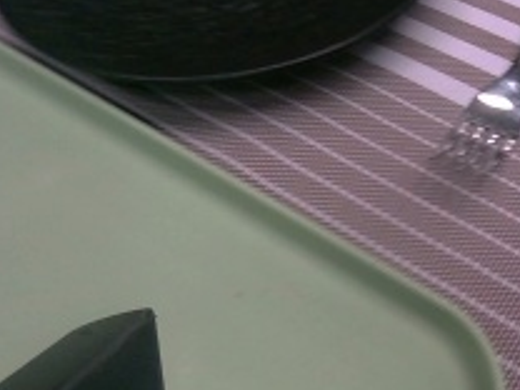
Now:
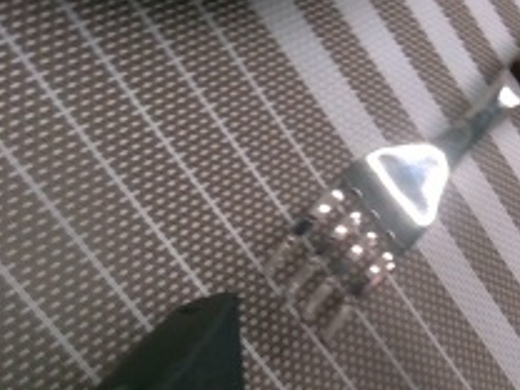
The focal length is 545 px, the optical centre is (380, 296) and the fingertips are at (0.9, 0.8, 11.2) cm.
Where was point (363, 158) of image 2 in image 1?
[469, 104]
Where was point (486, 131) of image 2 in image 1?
out of view
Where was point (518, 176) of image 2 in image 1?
out of view
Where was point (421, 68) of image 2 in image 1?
[485, 46]
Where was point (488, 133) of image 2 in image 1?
out of view
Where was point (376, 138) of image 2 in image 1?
[472, 92]
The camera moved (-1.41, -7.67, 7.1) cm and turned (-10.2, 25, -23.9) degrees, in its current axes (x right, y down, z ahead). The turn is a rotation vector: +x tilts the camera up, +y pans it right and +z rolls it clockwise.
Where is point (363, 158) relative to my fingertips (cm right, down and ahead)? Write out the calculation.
Same point in image 1: (469, 104)
Lens distortion: small
Corrected for the turn = (469, 104) rotated by (10.2, -25, 23.9) degrees = (329, -3)
Shift in y = -3 - 158 = -161 px
Pixels from centre = -3 - 296 = -299 px
Depth = (focal length · move down - pixels from centre · move ahead) / shift = (545 · (-7.67) - (-299) · 7.1) / (-161) = (-4180.15 - (-2122.9)) / (-161) = -2057.25 / (-161) = 12.8 cm
Right of the camera = (x - centre x) · depth / focal length = (363 - 380) · 12.8 / 545 = -0.4 cm
Down from the camera = (y - centre y) · depth / focal length = (158 - 296) · 12.8 / 545 = -3.2 cm
From the fingertips = (right, down, depth) - fingertips = (-0.4, -3.2, 12.8) - (0.9, 0.8, 11.2) = (-1.3, -4.0, 1.6) cm
Between the fingers? no
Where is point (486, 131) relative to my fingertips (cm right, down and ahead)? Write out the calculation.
Same point in image 1: out of view, so can't triangulate
Estimated depth ≈ 15.1 cm
Right of the camera = (x - centre x) · depth / focal length = (486 - 380) · 15.1 / 545 = 2.9 cm
Down from the camera = (y - centre y) · depth / focal length = (131 - 296) · 15.1 / 545 = -4.6 cm
From the fingertips = (right, down, depth) - fingertips = (2.9, -4.6, 15.1) - (0.9, 0.8, 11.2) = (2.0, -5.4, 3.9) cm
Between the fingers? no
